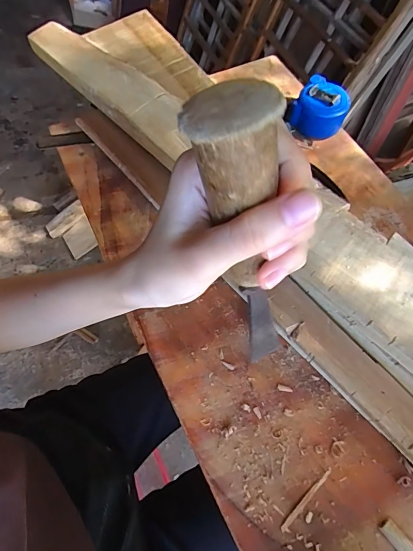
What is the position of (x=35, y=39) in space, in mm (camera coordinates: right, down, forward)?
(-201, -278, 427)

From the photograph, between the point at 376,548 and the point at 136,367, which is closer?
the point at 376,548

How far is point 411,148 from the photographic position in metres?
1.598

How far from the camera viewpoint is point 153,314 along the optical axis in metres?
0.335

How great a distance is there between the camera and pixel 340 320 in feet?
1.037

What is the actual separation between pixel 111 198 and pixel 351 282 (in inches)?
10.06

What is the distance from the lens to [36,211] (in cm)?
141.3

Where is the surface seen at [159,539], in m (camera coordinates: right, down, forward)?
(-0.058, 0.322, 0.444)

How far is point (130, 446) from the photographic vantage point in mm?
498

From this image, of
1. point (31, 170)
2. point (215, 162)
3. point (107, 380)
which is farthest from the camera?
point (31, 170)

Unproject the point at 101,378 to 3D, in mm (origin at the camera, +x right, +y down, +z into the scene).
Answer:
(-158, 154, 546)

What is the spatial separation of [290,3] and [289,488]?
1456 mm

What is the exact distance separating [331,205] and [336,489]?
0.233m

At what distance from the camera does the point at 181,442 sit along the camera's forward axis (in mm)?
1090

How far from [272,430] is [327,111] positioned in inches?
13.68

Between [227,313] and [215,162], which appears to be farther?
[227,313]

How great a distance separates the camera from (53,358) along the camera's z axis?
1.199 metres

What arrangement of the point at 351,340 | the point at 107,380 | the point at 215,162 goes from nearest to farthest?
the point at 215,162 → the point at 351,340 → the point at 107,380

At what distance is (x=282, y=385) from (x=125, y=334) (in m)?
1.011

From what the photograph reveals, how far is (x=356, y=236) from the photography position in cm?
31.3

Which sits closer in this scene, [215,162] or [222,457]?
[215,162]

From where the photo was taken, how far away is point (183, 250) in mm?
175

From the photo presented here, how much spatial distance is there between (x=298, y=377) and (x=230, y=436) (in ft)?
0.251
